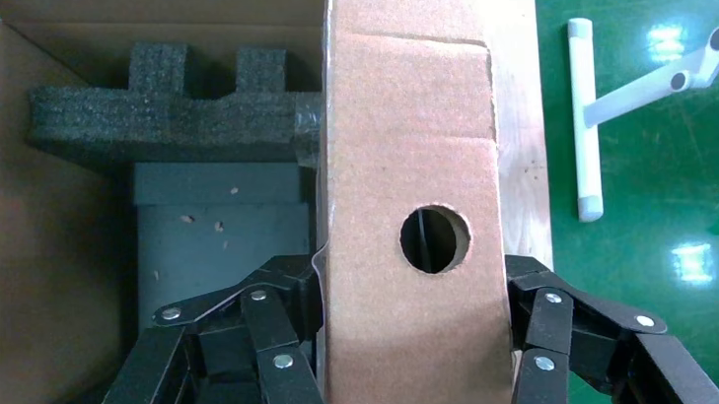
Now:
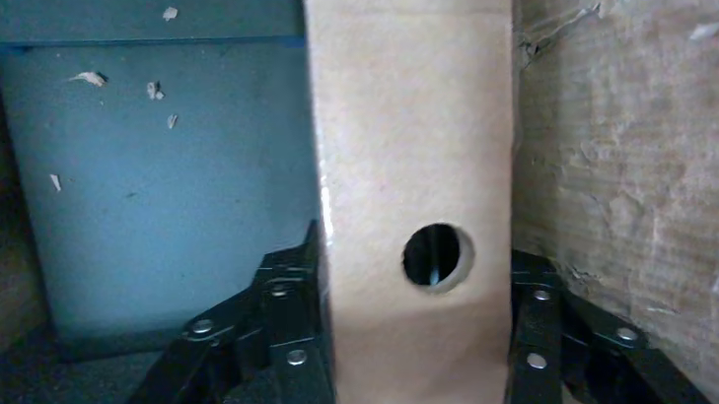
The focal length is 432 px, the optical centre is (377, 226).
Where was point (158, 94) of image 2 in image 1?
[220, 229]
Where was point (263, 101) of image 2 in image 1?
[279, 234]
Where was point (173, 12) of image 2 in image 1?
[236, 189]
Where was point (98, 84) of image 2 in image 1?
[188, 222]
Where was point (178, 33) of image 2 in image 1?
[237, 199]
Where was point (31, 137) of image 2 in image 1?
[147, 250]
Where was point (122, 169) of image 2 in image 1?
[193, 270]
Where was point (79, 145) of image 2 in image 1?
[172, 256]
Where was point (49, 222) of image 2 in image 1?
[147, 299]
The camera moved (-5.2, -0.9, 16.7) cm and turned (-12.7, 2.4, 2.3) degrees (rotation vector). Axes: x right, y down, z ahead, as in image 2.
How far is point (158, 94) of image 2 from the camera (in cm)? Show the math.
In image 1: (220, 229)
Lens distortion: small
Corrected for the turn = (220, 229) rotated by (12.7, -2.4, -2.3) degrees = (194, 138)
Parallax in y = 138 - 94 = 44 px
Pixels from centre = 138 - 226 = -88 px
Depth = (focal length * move down - pixels from centre * move ahead) / parallax = (432 * (-0.9) - (-88) * 16.7) / 44 = (-388.8 - (-1469.6)) / 44 = 1080.8 / 44 = 24.6 cm
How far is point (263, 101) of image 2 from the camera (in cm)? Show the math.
In image 1: (279, 234)
Lens distortion: small
Corrected for the turn = (279, 234) rotated by (12.7, -2.4, -2.3) degrees = (256, 141)
Parallax in y = 141 - 101 = 40 px
Pixels from centre = 141 - 226 = -85 px
Depth = (focal length * move down - pixels from centre * move ahead) / parallax = (432 * (-0.9) - (-85) * 16.7) / 40 = (-388.8 - (-1419.5)) / 40 = 1030.7 / 40 = 25.8 cm
